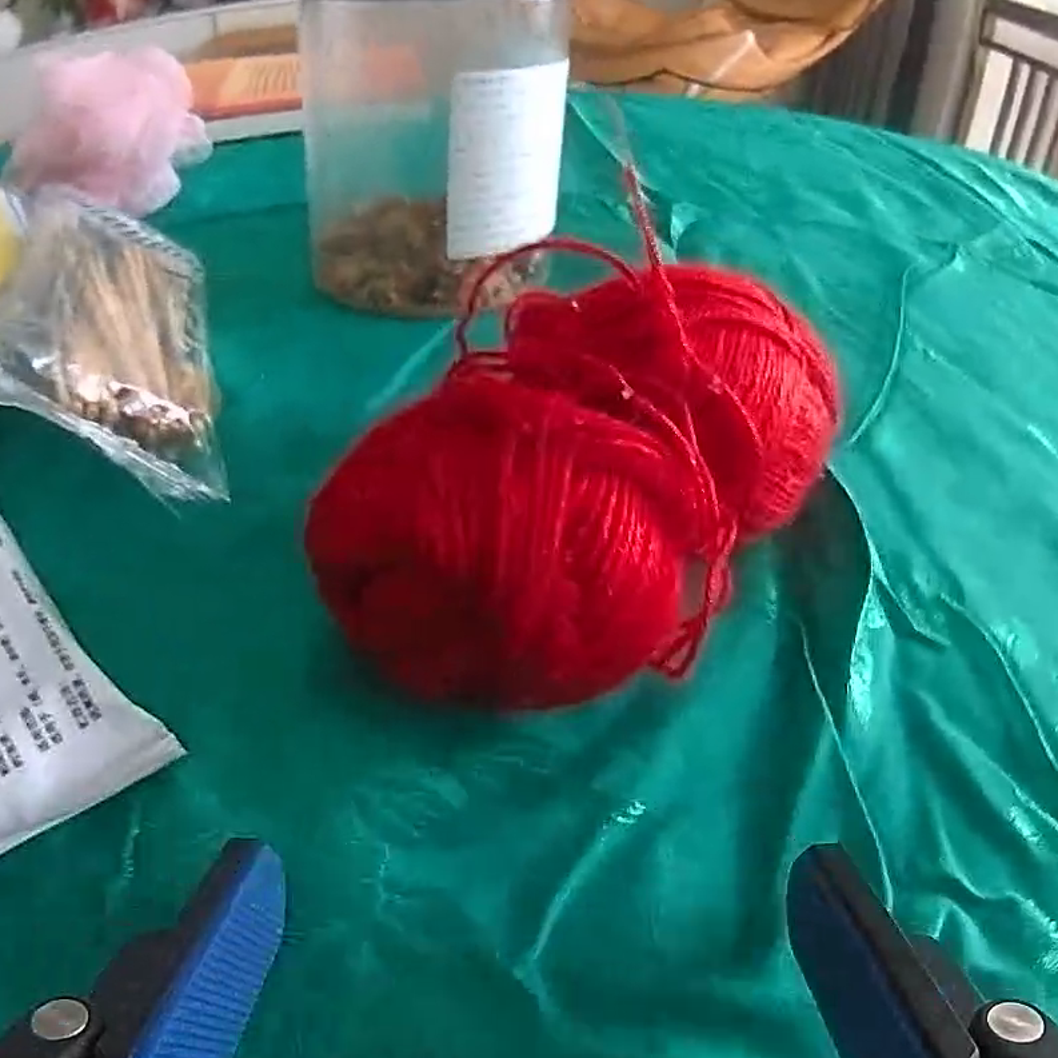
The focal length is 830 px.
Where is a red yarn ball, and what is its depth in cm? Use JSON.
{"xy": [506, 538], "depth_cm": 10.7}
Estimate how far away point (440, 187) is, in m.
0.201
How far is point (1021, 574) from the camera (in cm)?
17.2
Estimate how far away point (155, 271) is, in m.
0.198
